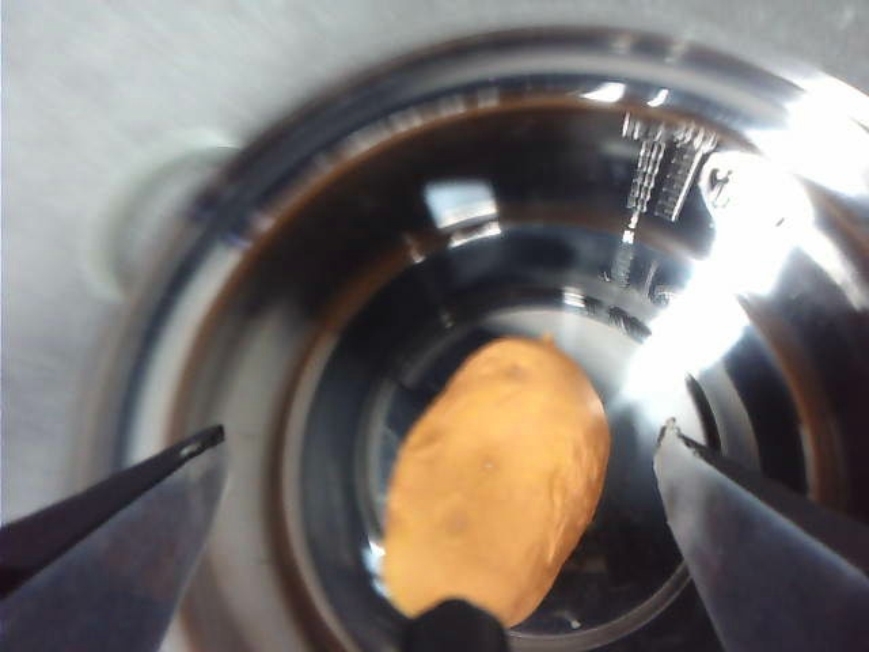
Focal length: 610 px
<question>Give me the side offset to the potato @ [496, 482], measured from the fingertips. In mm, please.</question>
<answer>Right: 14 millimeters</answer>
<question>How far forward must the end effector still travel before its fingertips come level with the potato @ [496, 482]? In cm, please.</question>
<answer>~2.6 centimeters</answer>
